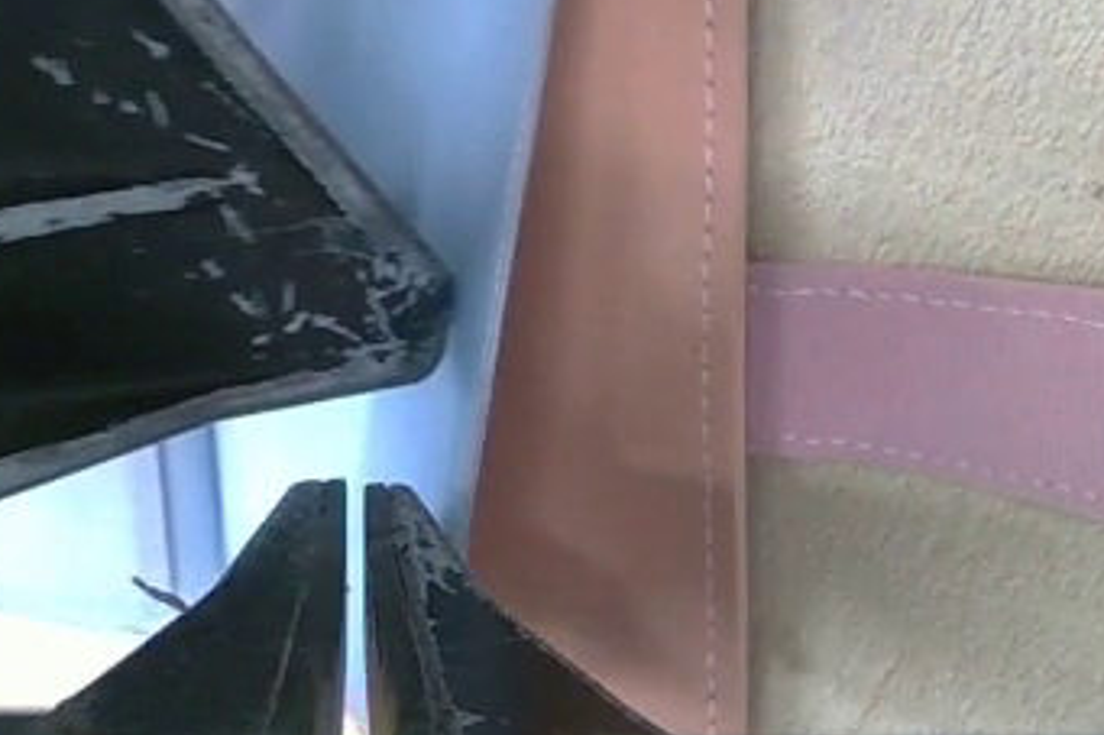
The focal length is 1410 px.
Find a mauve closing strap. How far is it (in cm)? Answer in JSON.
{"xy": [1037, 403], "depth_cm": 14.1}
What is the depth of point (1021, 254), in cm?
13.9
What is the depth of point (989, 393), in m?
0.143
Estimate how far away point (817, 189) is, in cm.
14.8
